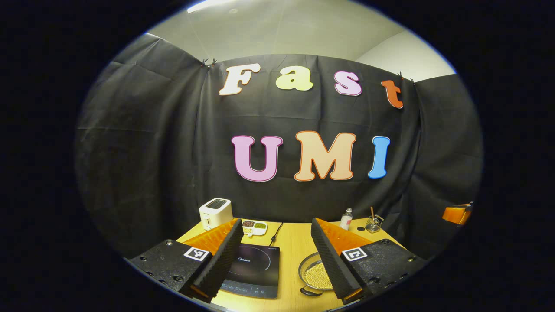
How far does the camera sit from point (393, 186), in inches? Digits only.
26.2
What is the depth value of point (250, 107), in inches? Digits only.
30.5
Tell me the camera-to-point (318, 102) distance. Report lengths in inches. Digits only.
29.2
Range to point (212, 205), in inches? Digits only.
25.6
